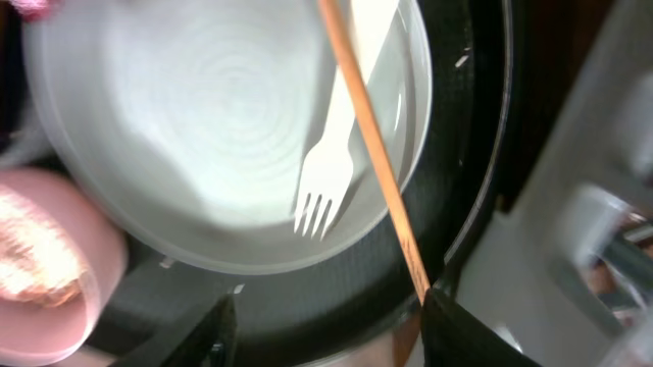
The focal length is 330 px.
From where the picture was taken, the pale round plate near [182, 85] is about 17.9 cm away.
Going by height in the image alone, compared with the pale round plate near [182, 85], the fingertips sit lower.
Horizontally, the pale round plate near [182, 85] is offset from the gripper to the left.
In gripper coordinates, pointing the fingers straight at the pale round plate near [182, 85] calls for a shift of 7.7 cm to the left and 4.5 cm up.
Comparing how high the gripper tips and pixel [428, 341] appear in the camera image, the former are higher.
